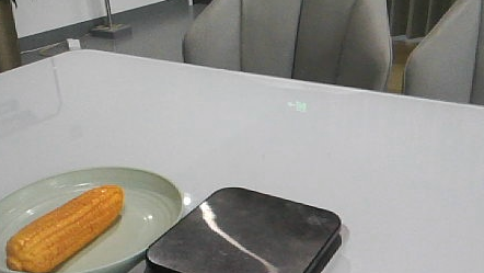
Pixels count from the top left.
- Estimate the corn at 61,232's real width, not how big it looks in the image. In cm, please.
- I'd estimate 4 cm.
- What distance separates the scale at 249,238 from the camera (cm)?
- It's roughly 47 cm from the lens.
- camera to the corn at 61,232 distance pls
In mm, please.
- 486 mm.
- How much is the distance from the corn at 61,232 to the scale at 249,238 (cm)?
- 17 cm or so.
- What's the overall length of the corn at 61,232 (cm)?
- 13 cm.
